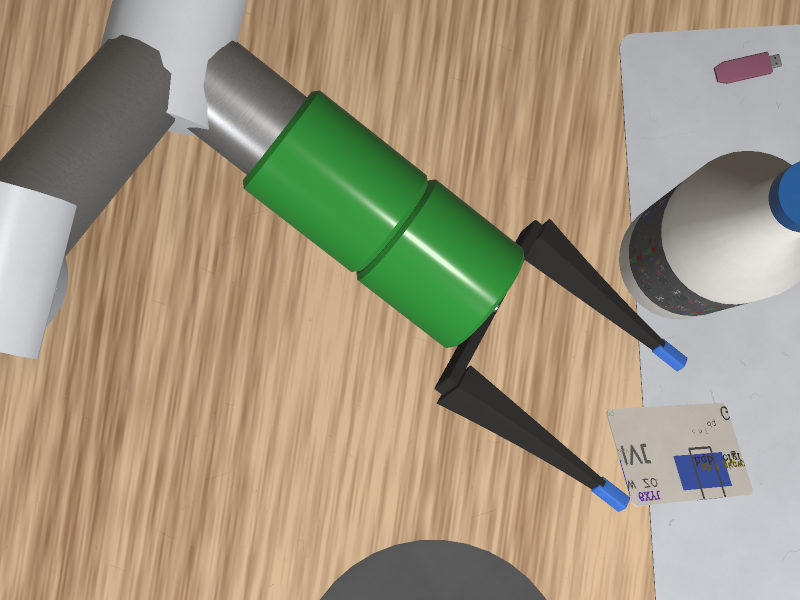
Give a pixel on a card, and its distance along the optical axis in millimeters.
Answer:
(678, 453), 784 millimeters

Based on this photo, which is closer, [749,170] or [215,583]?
[749,170]

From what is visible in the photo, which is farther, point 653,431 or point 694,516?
point 694,516

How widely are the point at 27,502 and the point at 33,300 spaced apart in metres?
0.315

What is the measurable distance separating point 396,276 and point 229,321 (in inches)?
8.56

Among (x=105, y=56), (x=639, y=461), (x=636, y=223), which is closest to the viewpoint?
(x=105, y=56)

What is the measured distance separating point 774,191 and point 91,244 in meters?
0.466

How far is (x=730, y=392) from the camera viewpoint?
2.996 feet

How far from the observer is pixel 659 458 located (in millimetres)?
776

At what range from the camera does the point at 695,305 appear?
80.7 centimetres

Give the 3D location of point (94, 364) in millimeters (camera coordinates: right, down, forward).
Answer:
(-194, 41, 917)

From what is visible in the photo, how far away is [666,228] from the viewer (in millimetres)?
755

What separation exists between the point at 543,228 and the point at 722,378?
19.5cm

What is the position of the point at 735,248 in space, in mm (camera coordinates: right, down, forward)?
(161, -25, 696)

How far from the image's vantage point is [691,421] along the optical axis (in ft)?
2.620

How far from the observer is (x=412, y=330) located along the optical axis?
919 millimetres

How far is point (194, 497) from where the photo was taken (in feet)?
2.991

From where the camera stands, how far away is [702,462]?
2.591ft
